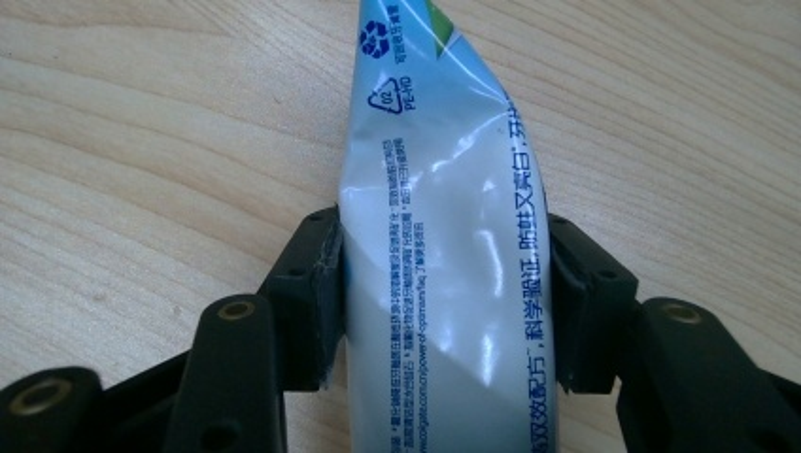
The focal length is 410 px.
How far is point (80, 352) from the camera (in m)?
0.103
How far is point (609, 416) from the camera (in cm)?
10.9
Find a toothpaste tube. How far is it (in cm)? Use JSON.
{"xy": [452, 387], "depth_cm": 7.5}
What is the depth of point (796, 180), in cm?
12.6
